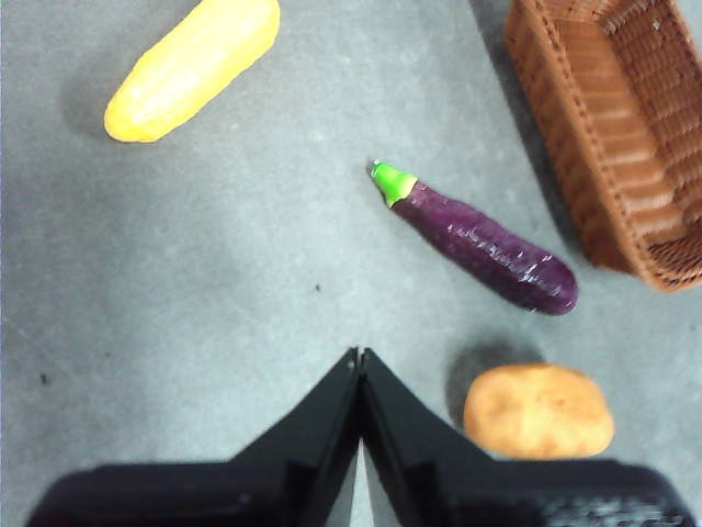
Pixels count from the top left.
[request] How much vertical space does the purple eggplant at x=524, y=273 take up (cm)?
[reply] about 3.9 centimetres
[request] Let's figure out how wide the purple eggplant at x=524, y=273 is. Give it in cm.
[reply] about 3.6 centimetres
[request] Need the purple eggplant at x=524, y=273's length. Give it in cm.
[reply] about 15.1 centimetres
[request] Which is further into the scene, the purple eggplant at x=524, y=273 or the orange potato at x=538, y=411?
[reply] the purple eggplant
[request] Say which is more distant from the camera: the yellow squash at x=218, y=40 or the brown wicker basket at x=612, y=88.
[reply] the brown wicker basket
